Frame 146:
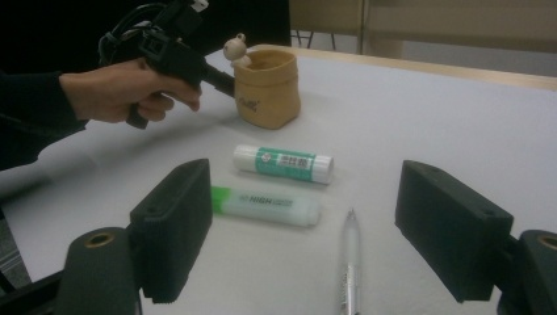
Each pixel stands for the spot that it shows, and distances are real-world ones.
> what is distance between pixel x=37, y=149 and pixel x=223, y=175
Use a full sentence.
Pixel x=223, y=175 lies at a distance from pixel x=37, y=149 of about 19.2 centimeters.
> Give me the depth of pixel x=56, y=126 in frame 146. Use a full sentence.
Along the camera's viewing axis, pixel x=56, y=126 in frame 146 is 28.5 centimeters out.
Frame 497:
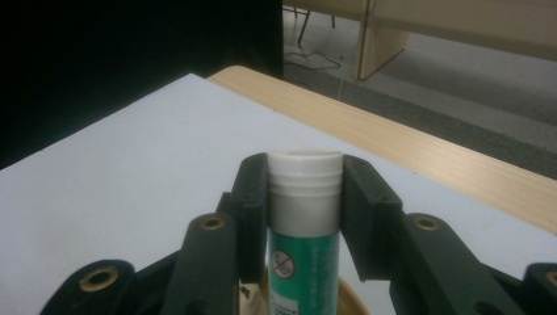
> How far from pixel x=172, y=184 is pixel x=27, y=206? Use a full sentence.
In the real scene, pixel x=27, y=206 and pixel x=172, y=184 are separated by 15.8 centimeters, point to point.
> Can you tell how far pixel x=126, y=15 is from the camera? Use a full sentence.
Seen from the camera, pixel x=126, y=15 lies at a depth of 68.9 centimeters.
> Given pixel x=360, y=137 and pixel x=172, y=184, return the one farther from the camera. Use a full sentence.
Between pixel x=360, y=137 and pixel x=172, y=184, the object deeper in the scene is pixel x=360, y=137.
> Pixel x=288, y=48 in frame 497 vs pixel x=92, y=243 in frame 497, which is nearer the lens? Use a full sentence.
In the comparison between pixel x=288, y=48 in frame 497 and pixel x=92, y=243 in frame 497, the closer to the camera is pixel x=92, y=243 in frame 497.
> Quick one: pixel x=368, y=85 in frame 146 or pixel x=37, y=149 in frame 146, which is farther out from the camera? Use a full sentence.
Between pixel x=37, y=149 in frame 146 and pixel x=368, y=85 in frame 146, the object deeper in the scene is pixel x=368, y=85 in frame 146.
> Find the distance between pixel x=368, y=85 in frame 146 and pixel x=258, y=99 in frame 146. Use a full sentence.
Measured point to point, pixel x=368, y=85 in frame 146 and pixel x=258, y=99 in frame 146 are 18.2 centimeters apart.
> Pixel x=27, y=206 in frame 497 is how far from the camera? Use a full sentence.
The estimated depth of pixel x=27, y=206 in frame 497 from the camera is 30.9 centimeters.
